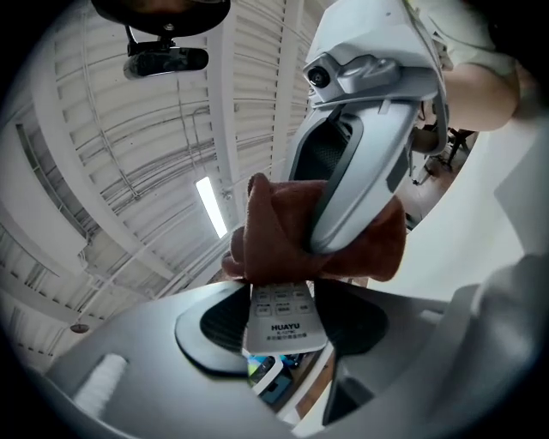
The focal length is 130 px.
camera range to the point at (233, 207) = 2.63m.
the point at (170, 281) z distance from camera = 1.81m.
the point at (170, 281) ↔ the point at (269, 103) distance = 3.99m.
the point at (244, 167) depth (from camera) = 2.70m.
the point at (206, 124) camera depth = 1.54m.
